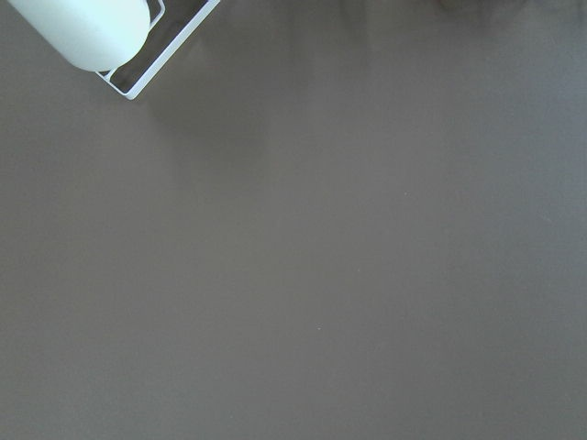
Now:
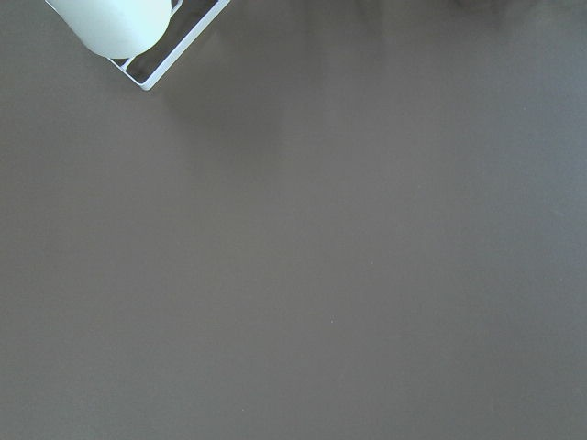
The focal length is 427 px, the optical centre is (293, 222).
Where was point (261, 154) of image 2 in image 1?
[247, 162]
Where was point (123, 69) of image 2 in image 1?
[107, 79]
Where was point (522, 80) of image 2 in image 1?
[509, 84]
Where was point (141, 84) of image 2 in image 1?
[125, 94]
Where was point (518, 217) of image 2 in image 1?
[505, 224]
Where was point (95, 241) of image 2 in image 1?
[82, 251]
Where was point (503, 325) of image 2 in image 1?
[490, 332]
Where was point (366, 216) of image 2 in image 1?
[352, 224]
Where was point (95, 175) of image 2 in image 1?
[81, 185]
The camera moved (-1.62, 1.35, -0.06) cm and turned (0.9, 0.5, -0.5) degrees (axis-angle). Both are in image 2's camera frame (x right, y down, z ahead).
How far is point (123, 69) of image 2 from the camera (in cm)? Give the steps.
In image 1: (107, 79)
Lens distortion: small
Corrected for the turn = (107, 79) rotated by (-0.9, -0.5, 0.5) degrees = (105, 84)
Shift in x = 105 − 123 = -18 px
Pixels from centre = 105 − 293 = -188 px
Depth = (focal length × move right − pixels from centre × move ahead) / shift = (427 × (-1.62) − (-188) × (-0.06)) / (-18) = (-691.74 − 11.28) / (-18) = -703.02 / (-18) = 39.1 cm
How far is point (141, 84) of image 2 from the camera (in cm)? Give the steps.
In image 1: (125, 94)
Lens distortion: small
Corrected for the turn = (125, 94) rotated by (-0.9, -0.5, 0.5) degrees = (123, 99)
Shift in x = 123 − 141 = -18 px
Pixels from centre = 123 − 293 = -170 px
Depth = (focal length × move right − pixels from centre × move ahead) / shift = (427 × (-1.62) − (-170) × (-0.06)) / (-18) = (-691.74 − 10.2) / (-18) = -701.94 / (-18) = 39.0 cm
